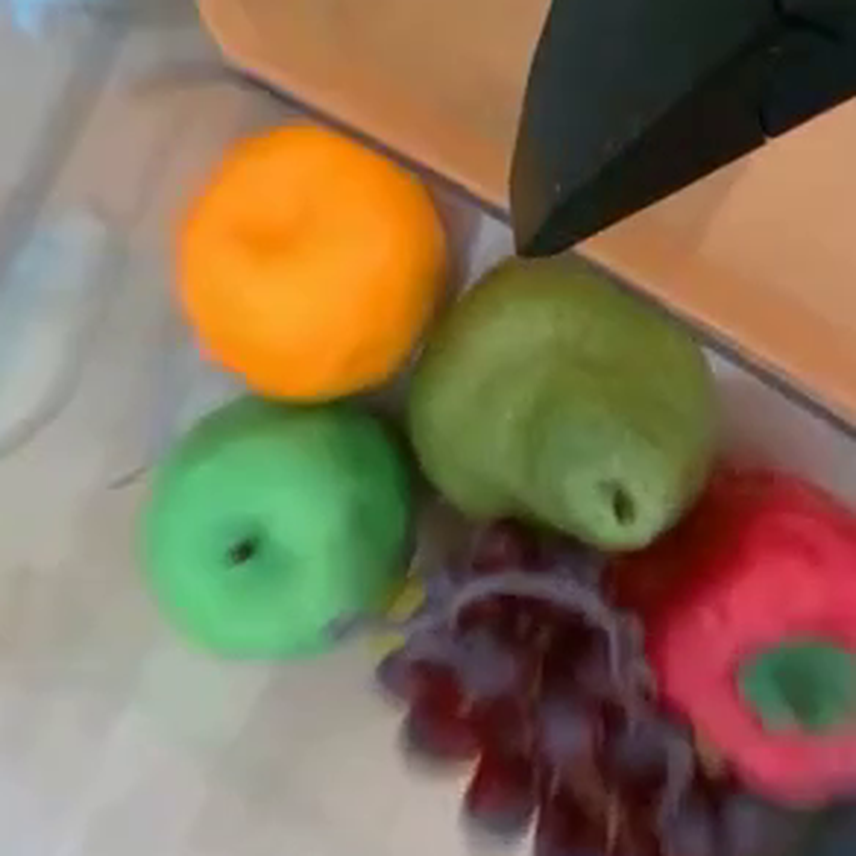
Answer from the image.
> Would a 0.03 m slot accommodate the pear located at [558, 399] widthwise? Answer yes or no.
No
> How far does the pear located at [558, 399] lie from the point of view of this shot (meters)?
0.210
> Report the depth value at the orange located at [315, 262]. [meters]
0.221
